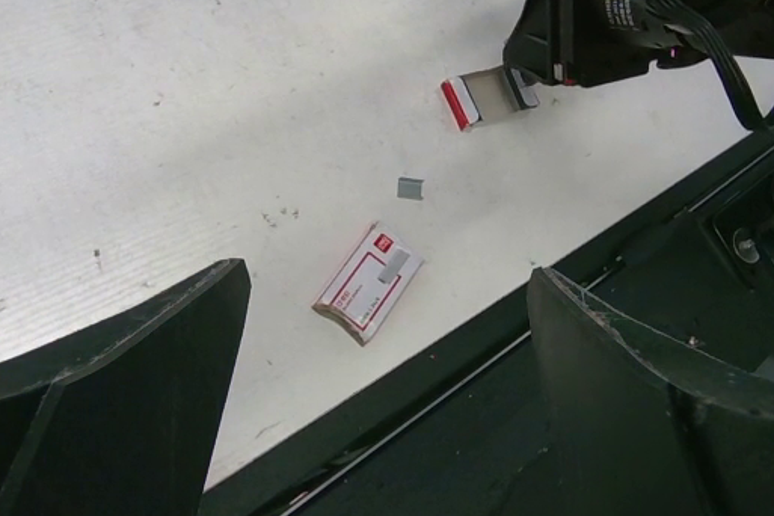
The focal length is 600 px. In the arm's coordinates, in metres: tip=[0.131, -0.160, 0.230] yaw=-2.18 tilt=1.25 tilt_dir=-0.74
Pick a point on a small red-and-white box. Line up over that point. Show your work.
Small red-and-white box: pixel (373, 278)
Spot straight below the gripper: (265, 354)
Offset right in the picture ≈ 0.059 m
Offset up in the picture ≈ 0.048 m
Picture right, in the arm's axes = (cos(yaw), sin(yaw)) = (cos(-2.18), sin(-2.18)) = (-0.572, -0.820)
Picture up, in the arm's axes = (-sin(yaw), cos(yaw)) = (0.820, -0.572)
Move = offset right · picture right + offset up · picture up = 0.059 · (-0.572, -0.820) + 0.048 · (0.820, -0.572) = (0.006, -0.076) m
Target = tip + move = (0.131, -0.160) + (0.006, -0.076) = (0.137, -0.236) m
Length of the move = √(0.006² + (-0.076)²) = 0.076 m
Lined up to begin with (within 0.02 m)? 0.076 ≥ 0.02, so no
